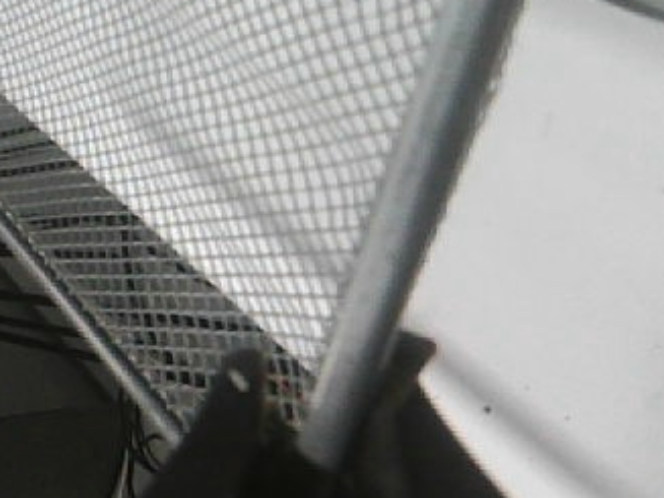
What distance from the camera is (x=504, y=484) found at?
9.15 inches

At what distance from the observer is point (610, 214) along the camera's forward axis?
211 mm

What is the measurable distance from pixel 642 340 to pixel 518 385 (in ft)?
0.105

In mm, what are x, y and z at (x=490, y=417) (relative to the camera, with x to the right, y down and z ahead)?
(36, 38, 234)

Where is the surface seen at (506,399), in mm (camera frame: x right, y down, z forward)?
(39, 33, 231)

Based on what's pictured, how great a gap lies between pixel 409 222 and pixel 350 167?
0.175 metres

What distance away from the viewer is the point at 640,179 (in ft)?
0.675

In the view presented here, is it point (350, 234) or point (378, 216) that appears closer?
point (378, 216)

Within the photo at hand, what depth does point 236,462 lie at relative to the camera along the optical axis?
0.089m

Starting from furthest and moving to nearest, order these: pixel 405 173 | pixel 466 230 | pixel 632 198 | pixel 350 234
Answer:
pixel 350 234
pixel 466 230
pixel 632 198
pixel 405 173

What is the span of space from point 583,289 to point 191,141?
0.137 metres

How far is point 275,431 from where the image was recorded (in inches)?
3.88

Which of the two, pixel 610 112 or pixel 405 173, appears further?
pixel 610 112

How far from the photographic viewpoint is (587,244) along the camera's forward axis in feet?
0.704

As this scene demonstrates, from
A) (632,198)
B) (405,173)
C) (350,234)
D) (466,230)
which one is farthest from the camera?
(350,234)

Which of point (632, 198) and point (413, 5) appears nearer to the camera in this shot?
point (632, 198)

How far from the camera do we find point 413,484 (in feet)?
0.279

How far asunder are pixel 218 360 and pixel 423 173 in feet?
0.608

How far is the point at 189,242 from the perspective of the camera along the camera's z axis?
300 mm

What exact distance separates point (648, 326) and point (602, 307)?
0.42 inches

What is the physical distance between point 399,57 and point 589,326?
3.63 inches

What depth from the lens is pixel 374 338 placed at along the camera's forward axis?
96 mm

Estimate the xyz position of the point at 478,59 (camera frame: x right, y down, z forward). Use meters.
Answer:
(0.012, -0.016, 0.083)
